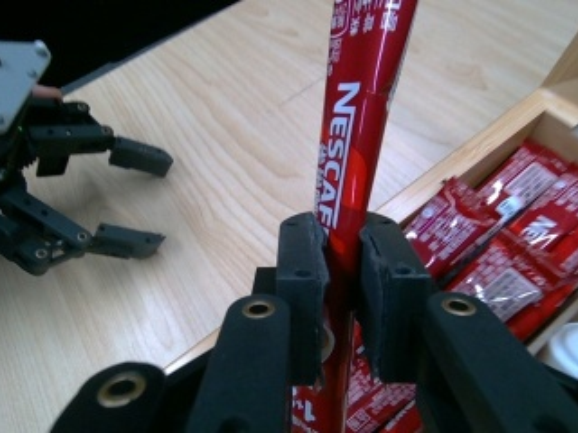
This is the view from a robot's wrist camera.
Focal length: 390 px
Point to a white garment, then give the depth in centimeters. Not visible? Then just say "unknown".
unknown
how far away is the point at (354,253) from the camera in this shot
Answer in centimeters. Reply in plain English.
The estimated depth of the point at (354,253) from the camera is 9.5 cm.
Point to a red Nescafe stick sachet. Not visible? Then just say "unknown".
(358,118)
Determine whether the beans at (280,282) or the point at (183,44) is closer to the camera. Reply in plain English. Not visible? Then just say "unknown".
unknown
